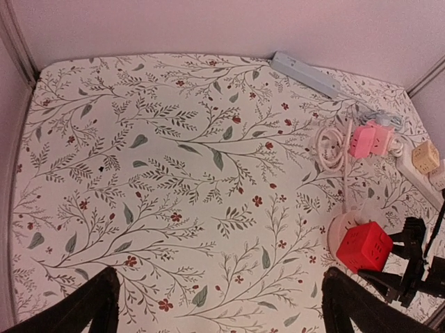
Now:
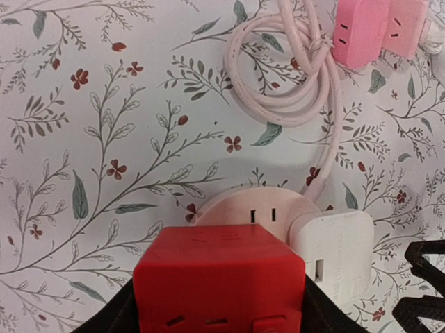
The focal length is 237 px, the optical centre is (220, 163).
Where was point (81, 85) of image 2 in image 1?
[259, 204]
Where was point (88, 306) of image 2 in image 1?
[266, 314]
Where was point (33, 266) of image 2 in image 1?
[234, 299]
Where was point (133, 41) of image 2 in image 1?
[278, 183]
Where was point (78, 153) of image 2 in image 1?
[263, 238]
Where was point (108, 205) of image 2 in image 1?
[279, 260]
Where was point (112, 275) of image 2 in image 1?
[280, 293]
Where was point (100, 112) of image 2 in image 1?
[271, 218]
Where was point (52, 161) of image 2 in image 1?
[249, 242]
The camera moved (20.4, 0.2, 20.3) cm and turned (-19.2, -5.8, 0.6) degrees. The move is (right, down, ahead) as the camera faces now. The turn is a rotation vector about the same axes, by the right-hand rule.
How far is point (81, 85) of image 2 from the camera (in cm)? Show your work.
Match in image 1: (259, 204)
Lens distortion: too large to triangulate
Depth by eye ≈ 15.4 cm
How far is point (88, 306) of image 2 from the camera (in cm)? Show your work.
Match in image 1: (266, 314)
Lens distortion: too large to triangulate
Depth by eye ≈ 14.1 cm
